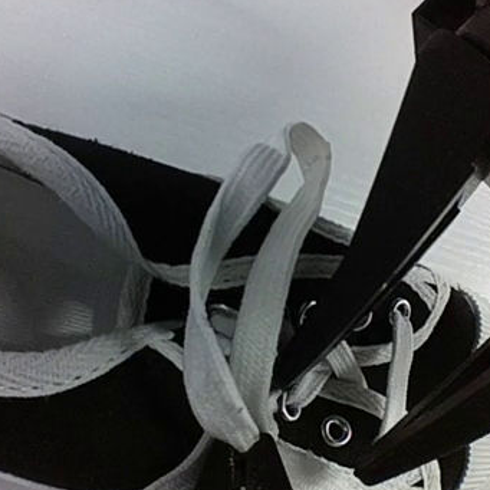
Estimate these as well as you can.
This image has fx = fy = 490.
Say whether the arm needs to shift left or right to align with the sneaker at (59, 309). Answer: Left.
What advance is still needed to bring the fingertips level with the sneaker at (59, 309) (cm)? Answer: 2.6 centimeters.
